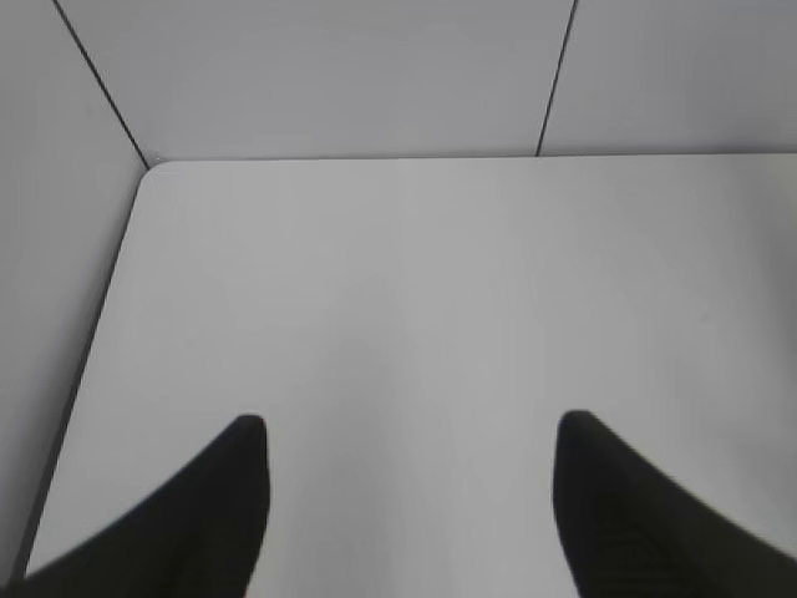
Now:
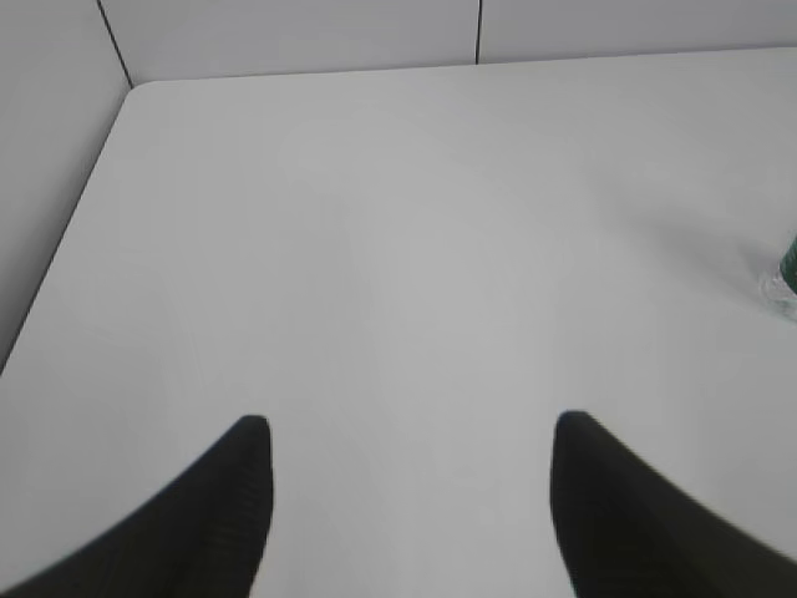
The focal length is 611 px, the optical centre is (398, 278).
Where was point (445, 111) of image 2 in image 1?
[498, 229]
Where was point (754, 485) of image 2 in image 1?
out of view
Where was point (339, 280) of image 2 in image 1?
[375, 491]
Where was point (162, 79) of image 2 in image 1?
[179, 156]
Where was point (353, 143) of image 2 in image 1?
[392, 275]
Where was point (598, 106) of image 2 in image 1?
[677, 233]
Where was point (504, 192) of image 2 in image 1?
[562, 366]
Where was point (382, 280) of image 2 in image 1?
[422, 495]
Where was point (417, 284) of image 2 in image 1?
[460, 504]
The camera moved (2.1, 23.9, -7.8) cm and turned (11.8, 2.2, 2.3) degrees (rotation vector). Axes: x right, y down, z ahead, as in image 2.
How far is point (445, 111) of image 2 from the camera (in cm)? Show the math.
Same point in image 1: (498, 229)
Lens distortion: small
Corrected for the turn = (498, 229) rotated by (-11.8, -2.2, -2.3) degrees = (475, 352)
Shift in y = 352 - 111 = 241 px
Pixels from centre = 352 - 278 = 74 px
Depth = (focal length · move down - pixels from centre · move ahead) / shift = (611 · 23.9 - 74 · (-7.8)) / 241 = (14602.9 - (-577.2)) / 241 = 15180.1 / 241 = 63.0 cm
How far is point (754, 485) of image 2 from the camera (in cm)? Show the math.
Same point in image 1: out of view, so can't triangulate
Depth ≈ 35.7 cm
